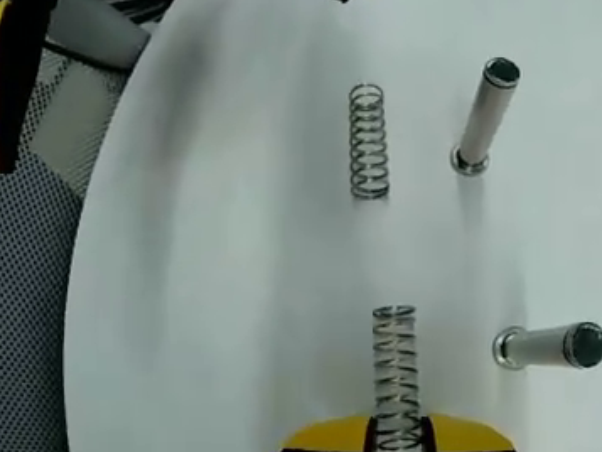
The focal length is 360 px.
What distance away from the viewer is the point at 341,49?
181 millimetres

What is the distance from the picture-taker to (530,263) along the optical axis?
0.119m

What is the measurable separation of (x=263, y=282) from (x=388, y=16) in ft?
0.552

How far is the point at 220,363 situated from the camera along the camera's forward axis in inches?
5.33

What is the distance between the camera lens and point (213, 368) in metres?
0.135

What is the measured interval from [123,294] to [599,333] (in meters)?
0.186

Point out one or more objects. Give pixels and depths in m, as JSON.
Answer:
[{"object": "loose spring", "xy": [368, 139], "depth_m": 0.155}]

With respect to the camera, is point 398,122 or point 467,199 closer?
point 467,199

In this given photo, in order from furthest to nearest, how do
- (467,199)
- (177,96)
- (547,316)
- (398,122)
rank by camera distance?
(177,96) → (398,122) → (467,199) → (547,316)

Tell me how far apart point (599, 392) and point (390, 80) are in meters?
0.174

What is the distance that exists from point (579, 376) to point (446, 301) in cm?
6.5

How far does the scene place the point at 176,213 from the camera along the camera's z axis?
16.6 centimetres

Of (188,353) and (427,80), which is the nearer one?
(188,353)

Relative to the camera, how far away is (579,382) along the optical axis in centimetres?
9.7

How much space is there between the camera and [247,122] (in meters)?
0.176

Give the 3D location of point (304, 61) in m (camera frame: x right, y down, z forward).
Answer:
(-0.002, -0.090, 0.183)

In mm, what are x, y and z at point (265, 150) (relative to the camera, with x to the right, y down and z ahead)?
(-17, -35, 166)

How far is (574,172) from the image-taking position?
127 mm
